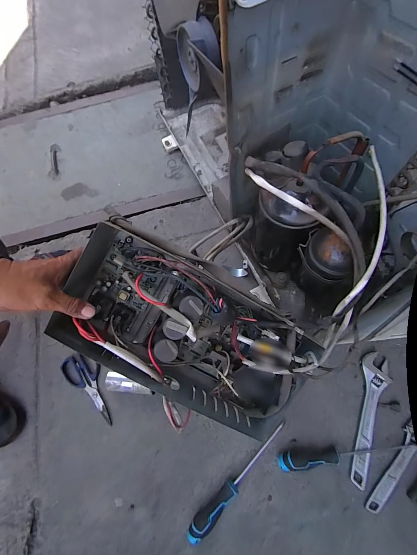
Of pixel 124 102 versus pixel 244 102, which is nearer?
pixel 244 102

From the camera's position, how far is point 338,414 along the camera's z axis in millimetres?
542

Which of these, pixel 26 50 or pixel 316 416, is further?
pixel 26 50

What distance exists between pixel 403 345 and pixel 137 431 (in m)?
0.604

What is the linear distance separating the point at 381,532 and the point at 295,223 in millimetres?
559

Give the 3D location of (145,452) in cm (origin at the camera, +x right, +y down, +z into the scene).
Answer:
(-12.7, 35.4, 54.2)

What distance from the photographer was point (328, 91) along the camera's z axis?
0.399 metres

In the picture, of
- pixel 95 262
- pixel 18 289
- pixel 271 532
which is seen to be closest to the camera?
pixel 18 289

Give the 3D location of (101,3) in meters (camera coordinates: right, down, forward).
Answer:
(-0.419, -1.073, 1.050)

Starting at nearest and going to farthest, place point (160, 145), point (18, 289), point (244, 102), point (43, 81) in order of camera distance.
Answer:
point (18, 289)
point (244, 102)
point (160, 145)
point (43, 81)

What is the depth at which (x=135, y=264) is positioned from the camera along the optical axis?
40.2 centimetres

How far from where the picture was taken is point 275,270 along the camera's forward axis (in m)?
0.596

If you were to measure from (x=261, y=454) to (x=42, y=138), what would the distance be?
1076mm

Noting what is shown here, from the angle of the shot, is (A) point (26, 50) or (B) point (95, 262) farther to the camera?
(A) point (26, 50)

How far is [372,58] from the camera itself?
32.5 cm

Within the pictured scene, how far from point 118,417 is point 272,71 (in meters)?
0.654

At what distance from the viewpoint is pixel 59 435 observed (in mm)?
564

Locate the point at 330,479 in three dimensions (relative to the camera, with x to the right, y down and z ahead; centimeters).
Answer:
(23.0, 38.0, 50.6)

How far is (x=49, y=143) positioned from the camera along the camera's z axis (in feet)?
2.827

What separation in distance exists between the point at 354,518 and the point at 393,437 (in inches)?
6.32

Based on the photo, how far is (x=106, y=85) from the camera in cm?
90.4

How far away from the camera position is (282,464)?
495 mm

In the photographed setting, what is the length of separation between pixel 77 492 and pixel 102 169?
0.799m
